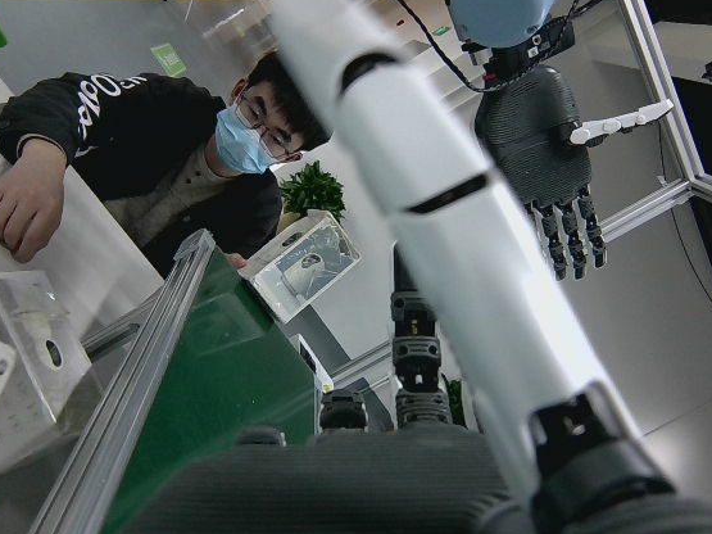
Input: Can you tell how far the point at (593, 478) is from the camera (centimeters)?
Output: 6.8
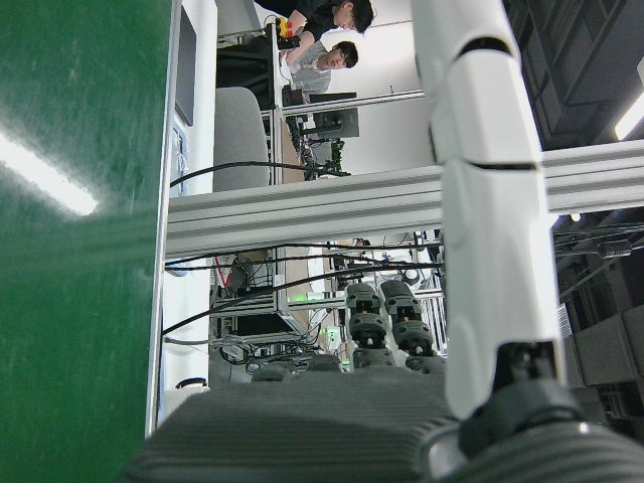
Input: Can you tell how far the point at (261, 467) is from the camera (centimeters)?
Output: 7.1
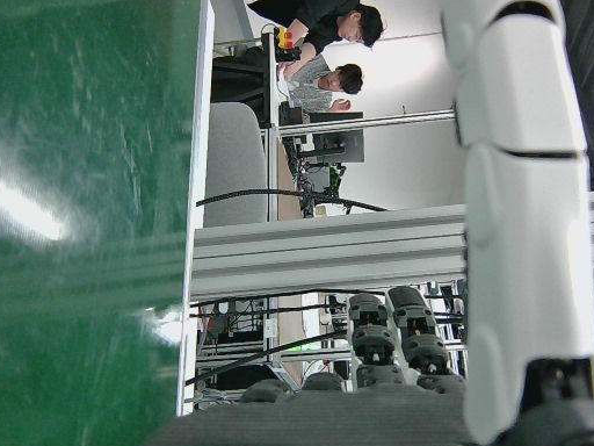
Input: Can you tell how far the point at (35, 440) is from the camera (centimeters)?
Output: 16.6
